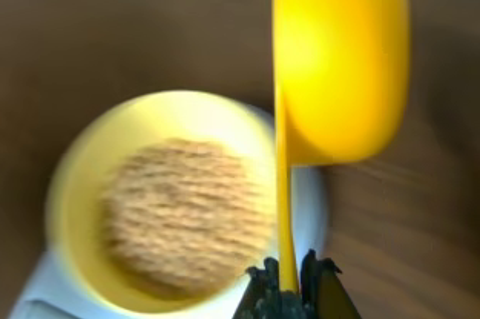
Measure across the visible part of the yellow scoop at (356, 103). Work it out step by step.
Real span ≈ 2.8 cm
Edge pixels: (275, 103), (404, 103)
Apparent span = 404 - 275 = 129 px
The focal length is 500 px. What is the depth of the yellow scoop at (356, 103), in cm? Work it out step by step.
Distance = focal length * real span / apparent span = 500 * 2.8 / 129 = 10.9 cm
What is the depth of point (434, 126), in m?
0.35
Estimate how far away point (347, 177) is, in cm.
33.9
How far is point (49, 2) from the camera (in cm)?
42.5
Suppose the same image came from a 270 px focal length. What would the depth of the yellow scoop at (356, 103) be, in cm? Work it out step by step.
Distance = focal length * real span / apparent span = 270 * 2.8 / 129 = 5.9 cm
